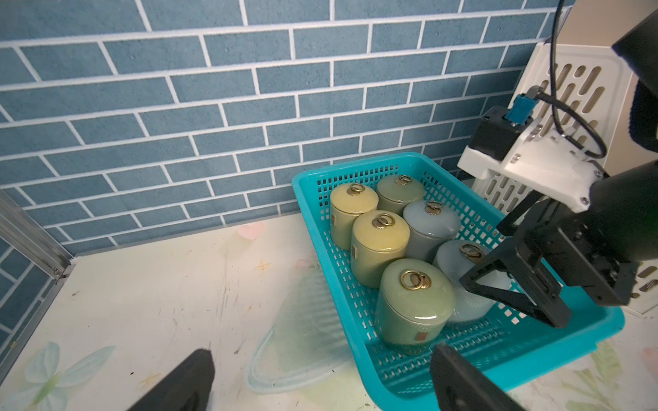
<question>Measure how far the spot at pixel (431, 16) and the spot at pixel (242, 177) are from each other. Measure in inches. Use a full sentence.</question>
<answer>A string stretched from the spot at pixel (431, 16) to the spot at pixel (242, 177) would measure 16.4 inches.</answer>
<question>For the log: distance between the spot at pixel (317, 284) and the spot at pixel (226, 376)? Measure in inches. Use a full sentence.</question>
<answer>distance from the spot at pixel (317, 284) to the spot at pixel (226, 376) is roughly 6.5 inches</answer>
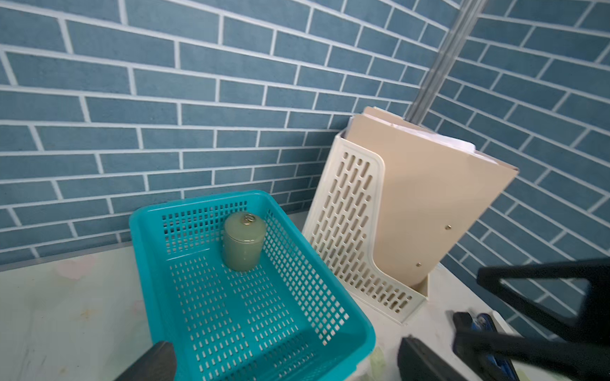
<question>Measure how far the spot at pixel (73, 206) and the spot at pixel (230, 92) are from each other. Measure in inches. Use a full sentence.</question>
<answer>A string stretched from the spot at pixel (73, 206) to the spot at pixel (230, 92) would measure 12.8 inches.</answer>
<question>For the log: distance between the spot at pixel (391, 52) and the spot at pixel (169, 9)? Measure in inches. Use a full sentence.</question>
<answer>distance from the spot at pixel (391, 52) to the spot at pixel (169, 9) is roughly 17.9 inches</answer>
